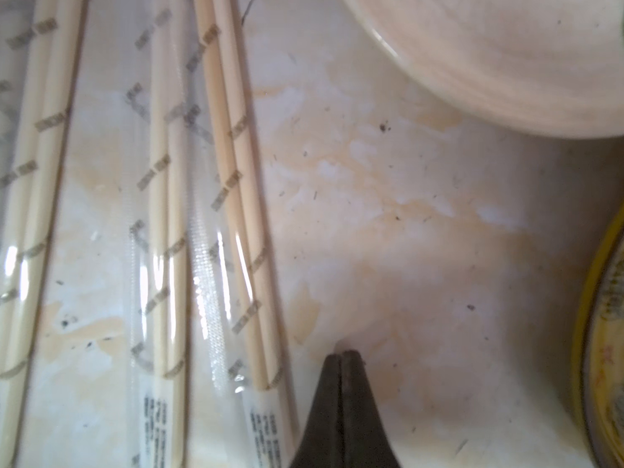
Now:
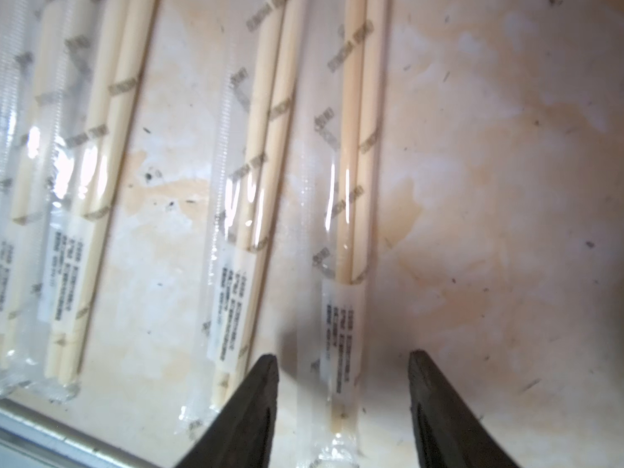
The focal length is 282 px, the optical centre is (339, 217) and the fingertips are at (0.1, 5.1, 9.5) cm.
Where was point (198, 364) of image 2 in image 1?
out of view
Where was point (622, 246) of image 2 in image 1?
[497, 303]
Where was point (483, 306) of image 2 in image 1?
[396, 381]
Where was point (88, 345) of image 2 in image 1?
out of view
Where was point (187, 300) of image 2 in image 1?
[115, 436]
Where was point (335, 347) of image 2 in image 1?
[265, 454]
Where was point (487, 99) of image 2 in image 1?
[352, 207]
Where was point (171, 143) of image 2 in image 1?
[83, 290]
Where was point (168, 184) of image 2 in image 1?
[84, 327]
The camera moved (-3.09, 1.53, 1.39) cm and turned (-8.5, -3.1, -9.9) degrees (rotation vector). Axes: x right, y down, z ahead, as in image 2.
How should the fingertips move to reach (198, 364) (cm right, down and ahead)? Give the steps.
In image 1: out of view, so can't triangulate
Depth ≈ 10.4 cm
Right of the camera ≈ -5.3 cm
Down from the camera ≈ 5.1 cm
From the fingertips = (right, down, depth) - fingertips = (-5.3, 5.1, 10.4) - (0.1, 5.1, 9.5) = (-5.4, 0.0, 0.9) cm
Between the fingers? no
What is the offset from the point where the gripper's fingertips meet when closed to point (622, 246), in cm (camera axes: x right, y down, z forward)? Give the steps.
In image 1: (497, 303)
Lens distortion: small
Without the rotation = (497, 303) rotated by (8.5, 3.1, 9.9) degrees = (497, 288)
Parallax in x = 497 - 622 = -125 px
Pixels from centre = 497 - 339 = 158 px
Depth = (focal length * move right - pixels from centre * move ahead) / parallax = (282 * (-3.09) - 158 * 1.39) / (-125) = (-871.38 - 219.62) / (-125) = -1091 / (-125) = 8.7 cm
Right of the camera = (x - centre x) * depth / focal length = (622 - 339) * 8.7 / 282 = 8.7 cm
Down from the camera = (y - centre y) * depth / focal length = (246 - 217) * 8.7 / 282 = 0.9 cm
From the fingertips = (right, down, depth) - fingertips = (8.7, 0.9, 8.7) - (0.1, 5.1, 9.5) = (8.6, -4.2, -0.8) cm
Between the fingers? no
